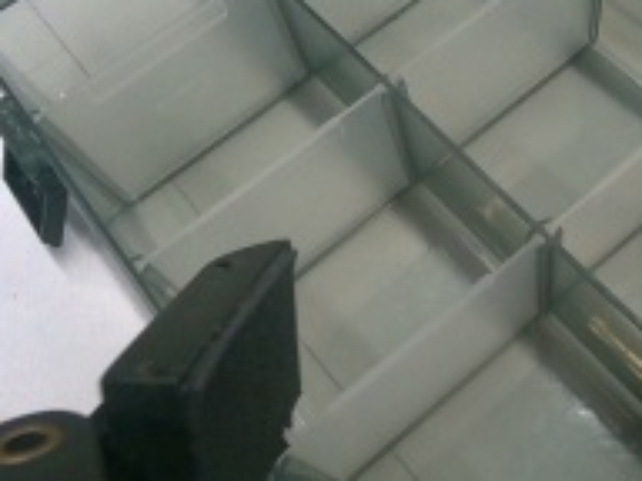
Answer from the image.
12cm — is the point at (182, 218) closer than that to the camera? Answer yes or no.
No.
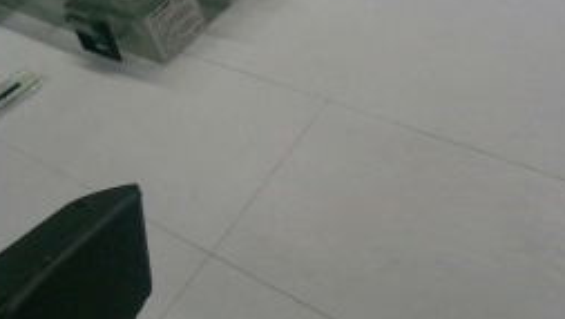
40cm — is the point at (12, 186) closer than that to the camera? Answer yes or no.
Yes.
